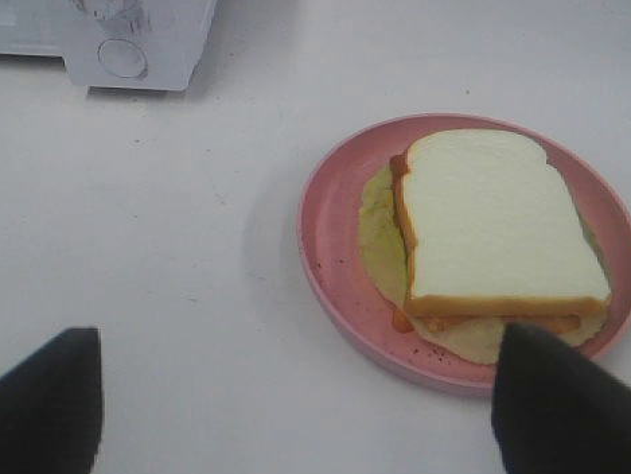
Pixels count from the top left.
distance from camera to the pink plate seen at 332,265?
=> Roughly 430 millimeters.
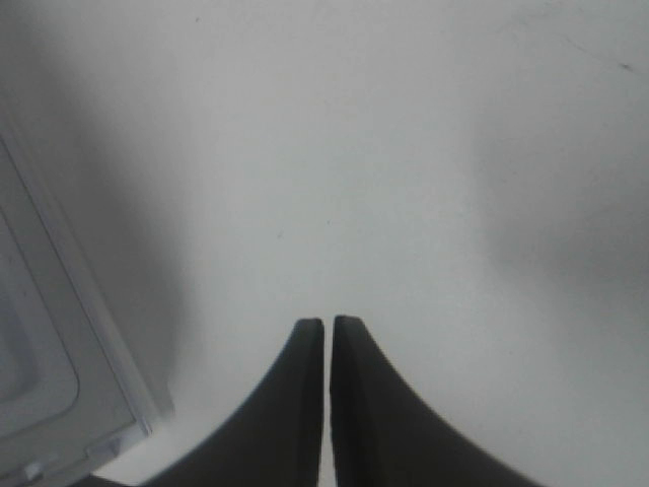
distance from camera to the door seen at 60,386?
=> Roughly 279 millimeters.
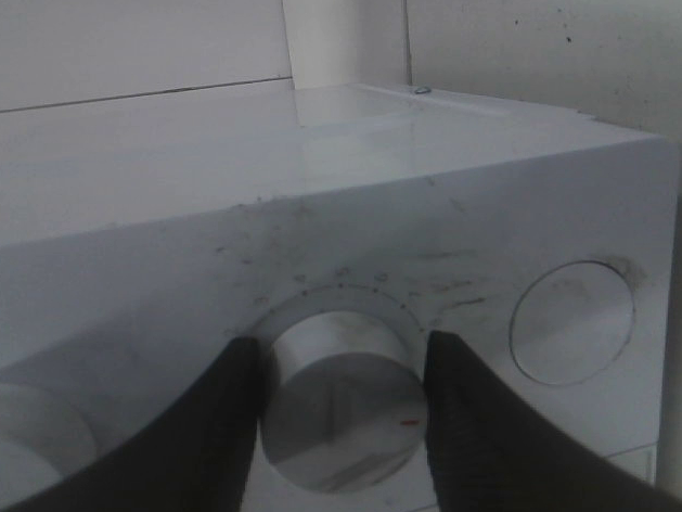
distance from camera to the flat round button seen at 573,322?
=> Roughly 142 millimeters.
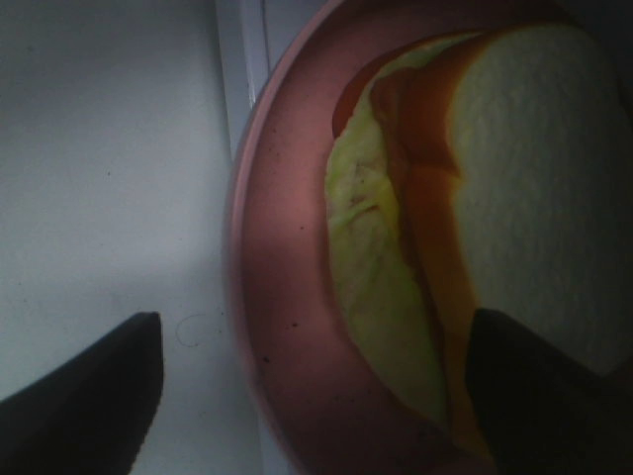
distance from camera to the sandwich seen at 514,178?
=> Roughly 162 millimeters.
